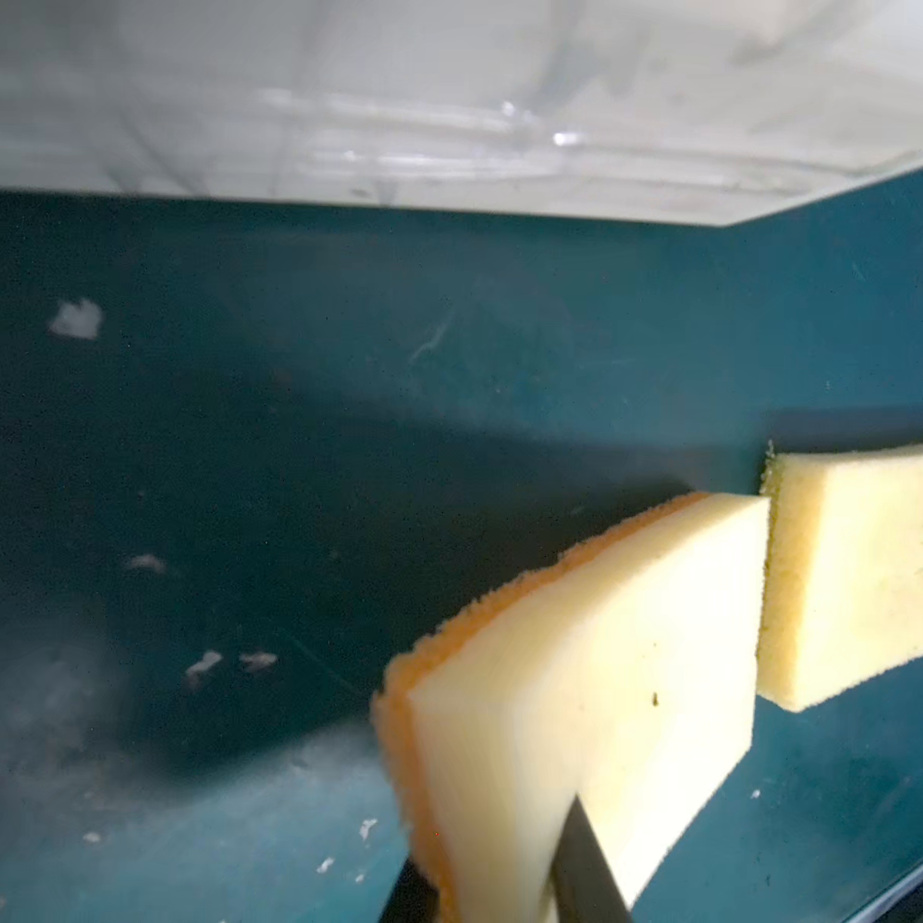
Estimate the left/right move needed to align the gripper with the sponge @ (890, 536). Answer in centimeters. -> Right: 11.6 cm
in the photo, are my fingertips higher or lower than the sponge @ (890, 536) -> Lower
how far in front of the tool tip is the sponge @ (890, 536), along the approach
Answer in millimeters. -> 71 mm
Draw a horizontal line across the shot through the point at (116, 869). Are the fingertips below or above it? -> Above
